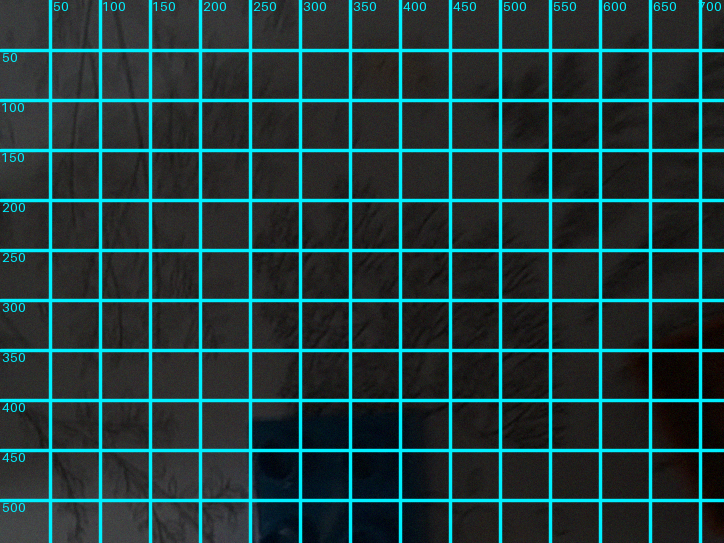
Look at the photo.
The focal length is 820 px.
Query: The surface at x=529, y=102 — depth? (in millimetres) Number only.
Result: 171
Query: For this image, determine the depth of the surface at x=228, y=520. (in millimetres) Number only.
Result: 174
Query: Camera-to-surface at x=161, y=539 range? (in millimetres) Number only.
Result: 177
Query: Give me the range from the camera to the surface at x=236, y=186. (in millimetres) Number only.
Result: 185
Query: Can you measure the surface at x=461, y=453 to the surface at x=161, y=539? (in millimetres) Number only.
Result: 69
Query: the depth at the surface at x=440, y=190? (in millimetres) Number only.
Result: 173
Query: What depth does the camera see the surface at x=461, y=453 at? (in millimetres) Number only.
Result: 164
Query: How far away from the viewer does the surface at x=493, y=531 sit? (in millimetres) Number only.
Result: 160
